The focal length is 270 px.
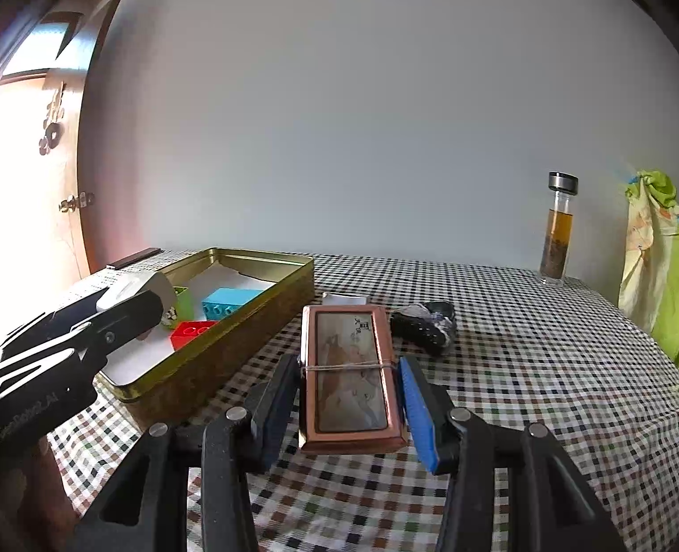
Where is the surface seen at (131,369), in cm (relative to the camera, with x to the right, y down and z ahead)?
(-19.9, 8.5, 19.2)

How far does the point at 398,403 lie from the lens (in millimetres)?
98

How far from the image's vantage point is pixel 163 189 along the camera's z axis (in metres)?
0.627

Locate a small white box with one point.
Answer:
[345,299]

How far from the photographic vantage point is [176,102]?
53.3 cm

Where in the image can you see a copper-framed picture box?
(350, 376)

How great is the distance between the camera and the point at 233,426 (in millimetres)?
67

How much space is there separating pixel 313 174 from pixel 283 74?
9.82 inches

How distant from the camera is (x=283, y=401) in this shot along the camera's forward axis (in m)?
0.087

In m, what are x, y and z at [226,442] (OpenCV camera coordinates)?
(-0.032, 0.045, 0.060)

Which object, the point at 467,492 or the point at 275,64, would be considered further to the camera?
the point at 275,64

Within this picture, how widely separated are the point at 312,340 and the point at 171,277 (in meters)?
0.320

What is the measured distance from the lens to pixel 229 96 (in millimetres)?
502

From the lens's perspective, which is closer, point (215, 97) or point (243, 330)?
point (243, 330)

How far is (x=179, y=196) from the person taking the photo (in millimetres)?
618

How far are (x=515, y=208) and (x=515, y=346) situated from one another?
0.333m

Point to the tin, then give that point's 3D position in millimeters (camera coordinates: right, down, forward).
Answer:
[237,336], at (-86, 50, 214)

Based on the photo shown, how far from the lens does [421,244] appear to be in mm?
520

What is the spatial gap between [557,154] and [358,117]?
0.415m

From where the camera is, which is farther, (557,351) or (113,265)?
(113,265)
